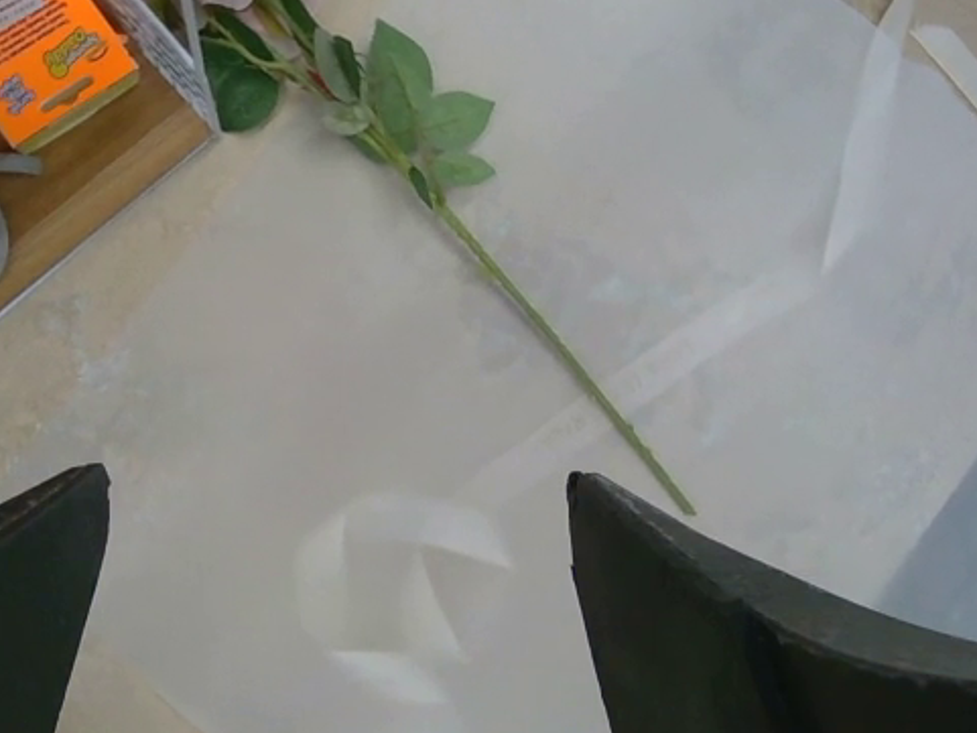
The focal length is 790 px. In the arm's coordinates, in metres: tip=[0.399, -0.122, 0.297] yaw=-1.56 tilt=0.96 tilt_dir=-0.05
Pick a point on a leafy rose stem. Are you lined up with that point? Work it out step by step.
Leafy rose stem: pixel (287, 15)
Where the gripper would land if lowered vertically: (313, 463)
Offset right in the image ≈ -0.017 m
Offset up in the image ≈ 0.237 m
Image right, in the arm's axes = (cos(yaw), sin(yaw)) = (cos(-1.56), sin(-1.56)) = (0.011, -1.000)
Image up, in the arm's axes = (-sin(yaw), cos(yaw)) = (1.000, 0.011)
Move = offset right * image right + offset up * image up = -0.017 * (0.011, -1.000) + 0.237 * (1.000, 0.011) = (0.237, 0.020) m
New position = tip + move = (0.399, -0.122) + (0.237, 0.020) = (0.636, -0.102) m
Distance to move = sqrt(0.237^2 + 0.020^2) = 0.238 m
Lined up (within 0.02 m)? 0.238 >= 0.02, so no
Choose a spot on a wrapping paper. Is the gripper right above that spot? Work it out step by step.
Wrapping paper: pixel (756, 208)
Where the gripper would land if lowered vertically: (313, 463)
Offset right in the image ≈ 0.263 m
Offset up in the image ≈ 0.152 m
Image right, in the arm's axes = (cos(yaw), sin(yaw)) = (cos(-1.56), sin(-1.56)) = (0.011, -1.000)
Image up, in the arm's axes = (-sin(yaw), cos(yaw)) = (1.000, 0.011)
Move = offset right * image right + offset up * image up = 0.263 * (0.011, -1.000) + 0.152 * (1.000, 0.011) = (0.155, -0.261) m
New position = tip + move = (0.399, -0.122) + (0.155, -0.261) = (0.554, -0.383) m
Distance to move = sqrt(0.155^2 + (-0.261)^2) = 0.304 m
Lined up (within 0.02 m)? 0.304 >= 0.02, so no
